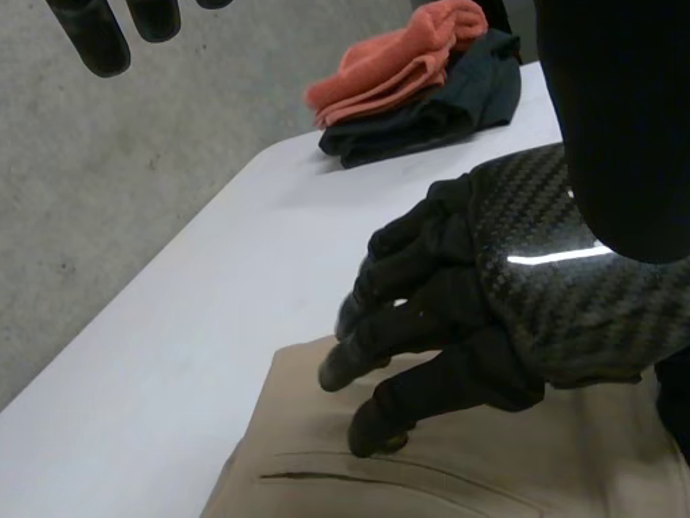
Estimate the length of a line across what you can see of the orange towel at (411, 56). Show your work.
Actual size ≈ 23.7 cm
Edge pixels: (317, 112), (483, 15)
Size in pixels = √((483 - 317)² + (112 - 15)²) = 192 px
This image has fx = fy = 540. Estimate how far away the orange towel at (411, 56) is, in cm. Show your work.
Distance from the camera = focal length × actual size / size in pixels = 540 × 23.7 / 192 = 66.7 cm
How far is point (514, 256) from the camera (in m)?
0.173
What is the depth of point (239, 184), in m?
0.875
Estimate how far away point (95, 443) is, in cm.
44.0
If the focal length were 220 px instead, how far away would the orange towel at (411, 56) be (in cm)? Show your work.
Distance from the camera = focal length × actual size / size in pixels = 220 × 23.7 / 192 = 27.2 cm
